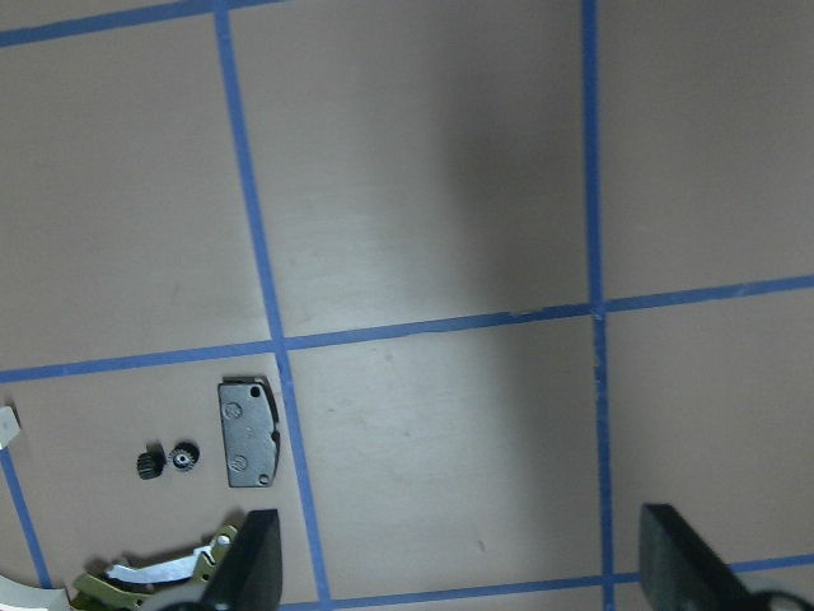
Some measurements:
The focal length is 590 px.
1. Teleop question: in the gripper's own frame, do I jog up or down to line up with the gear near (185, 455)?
down
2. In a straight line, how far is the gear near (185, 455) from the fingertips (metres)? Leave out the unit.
0.369
